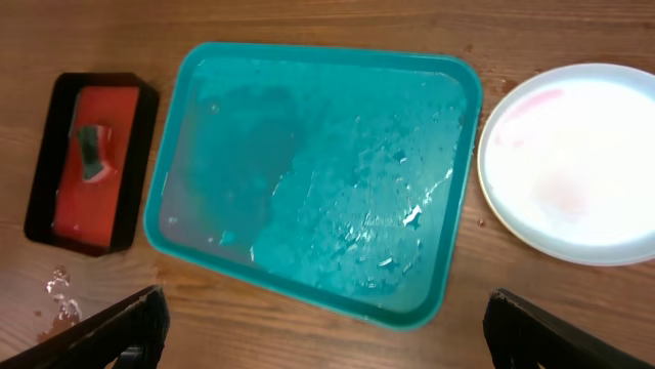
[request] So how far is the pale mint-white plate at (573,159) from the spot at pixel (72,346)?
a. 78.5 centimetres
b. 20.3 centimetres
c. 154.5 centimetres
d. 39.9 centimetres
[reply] d. 39.9 centimetres
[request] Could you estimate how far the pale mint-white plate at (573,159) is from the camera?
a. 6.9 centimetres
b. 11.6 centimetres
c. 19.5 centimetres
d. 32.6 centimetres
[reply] d. 32.6 centimetres
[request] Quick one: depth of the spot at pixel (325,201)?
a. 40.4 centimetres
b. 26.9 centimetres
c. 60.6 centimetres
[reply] a. 40.4 centimetres
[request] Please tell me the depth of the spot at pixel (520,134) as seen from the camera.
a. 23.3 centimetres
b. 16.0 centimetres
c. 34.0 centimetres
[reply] c. 34.0 centimetres
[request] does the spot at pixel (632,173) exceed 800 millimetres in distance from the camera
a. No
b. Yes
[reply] a. No
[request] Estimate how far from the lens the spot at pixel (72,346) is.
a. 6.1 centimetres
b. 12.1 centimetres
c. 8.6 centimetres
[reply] a. 6.1 centimetres
